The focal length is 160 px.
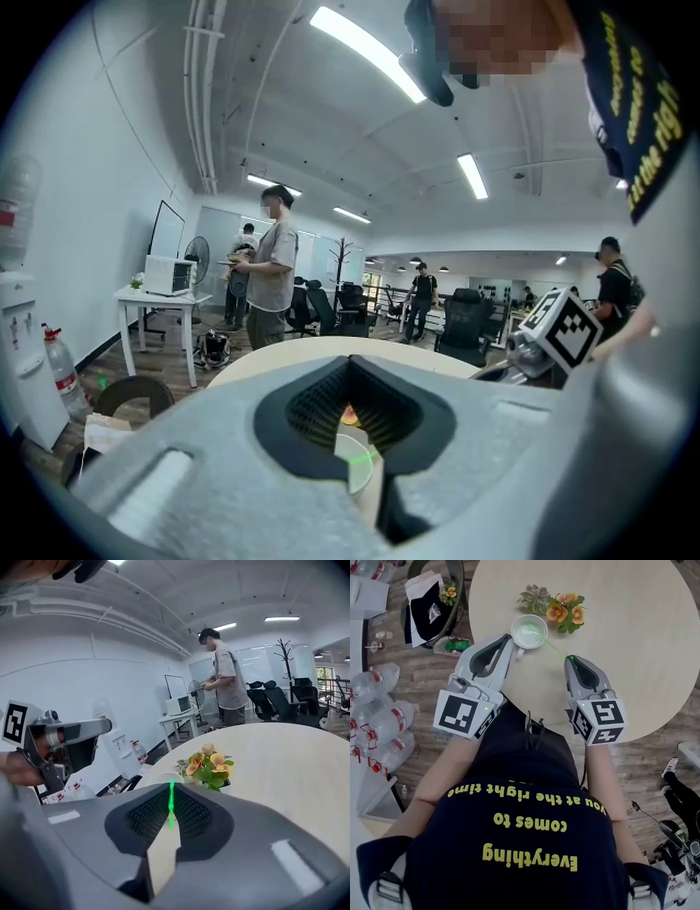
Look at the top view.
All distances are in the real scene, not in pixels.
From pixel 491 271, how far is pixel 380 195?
519.8 cm

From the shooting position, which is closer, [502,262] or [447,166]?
[447,166]

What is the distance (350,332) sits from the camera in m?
1.903

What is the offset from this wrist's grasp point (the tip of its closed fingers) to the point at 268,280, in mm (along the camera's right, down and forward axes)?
(-592, -38, 1000)

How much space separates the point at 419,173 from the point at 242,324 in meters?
4.797

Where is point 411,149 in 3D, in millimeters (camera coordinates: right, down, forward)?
(1182, -2471, 2604)

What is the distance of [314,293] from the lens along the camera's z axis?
83.38 inches

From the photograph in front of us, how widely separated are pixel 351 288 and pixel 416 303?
1.417 metres

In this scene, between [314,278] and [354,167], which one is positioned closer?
[354,167]

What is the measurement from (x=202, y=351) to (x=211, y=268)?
2737mm

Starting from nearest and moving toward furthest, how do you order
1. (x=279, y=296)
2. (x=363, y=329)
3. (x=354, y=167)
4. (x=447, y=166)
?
(x=279, y=296)
(x=363, y=329)
(x=447, y=166)
(x=354, y=167)

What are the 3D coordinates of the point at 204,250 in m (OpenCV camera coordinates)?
(-2.448, -0.463, 2.240)

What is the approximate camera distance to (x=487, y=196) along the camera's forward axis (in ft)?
7.222

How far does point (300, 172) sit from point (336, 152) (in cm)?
100.1

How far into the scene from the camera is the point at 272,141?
2675 millimetres

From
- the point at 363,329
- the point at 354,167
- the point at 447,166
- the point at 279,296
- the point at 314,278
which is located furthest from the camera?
the point at 314,278

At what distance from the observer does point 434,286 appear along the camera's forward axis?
309.9 cm

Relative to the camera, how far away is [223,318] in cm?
266.0

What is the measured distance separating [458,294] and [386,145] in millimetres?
2936

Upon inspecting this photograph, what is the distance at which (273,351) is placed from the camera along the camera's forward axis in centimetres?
57.6

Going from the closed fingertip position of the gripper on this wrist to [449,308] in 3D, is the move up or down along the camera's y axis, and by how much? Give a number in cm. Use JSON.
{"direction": "down", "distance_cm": 33.2}

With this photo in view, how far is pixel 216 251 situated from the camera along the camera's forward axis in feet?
10.823

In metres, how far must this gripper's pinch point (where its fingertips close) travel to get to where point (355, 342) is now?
0.806

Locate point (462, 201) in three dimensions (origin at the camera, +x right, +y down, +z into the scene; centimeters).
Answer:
(305.3, -205.0, 373.6)

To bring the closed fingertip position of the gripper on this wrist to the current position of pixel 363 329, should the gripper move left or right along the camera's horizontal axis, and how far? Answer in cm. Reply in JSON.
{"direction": "right", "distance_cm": 16.4}

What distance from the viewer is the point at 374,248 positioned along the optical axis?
19.219 ft
